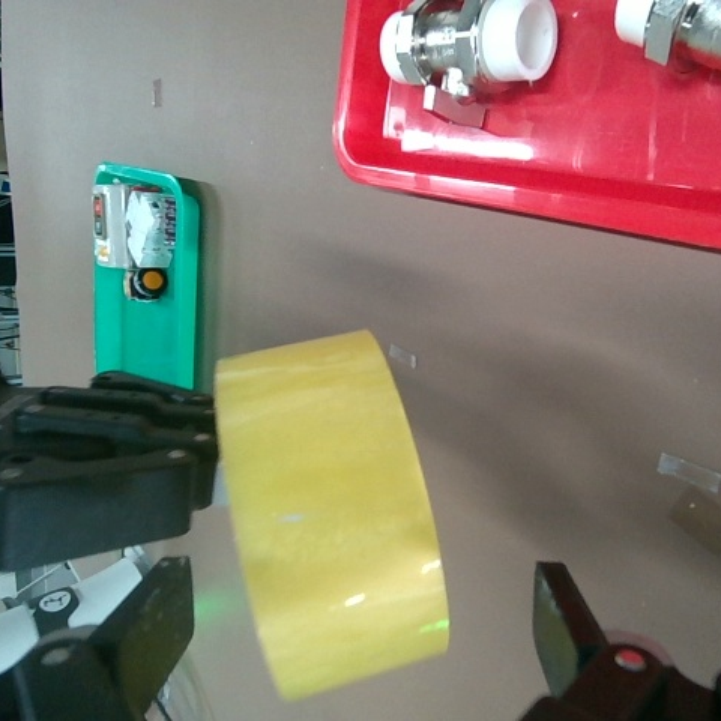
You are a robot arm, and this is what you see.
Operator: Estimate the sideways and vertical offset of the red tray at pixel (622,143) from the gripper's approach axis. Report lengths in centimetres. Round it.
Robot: right by 12 centimetres, up by 16 centimetres
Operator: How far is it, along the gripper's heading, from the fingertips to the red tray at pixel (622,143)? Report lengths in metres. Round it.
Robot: 0.15 metres
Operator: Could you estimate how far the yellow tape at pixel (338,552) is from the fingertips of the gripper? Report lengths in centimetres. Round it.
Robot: 1 centimetre
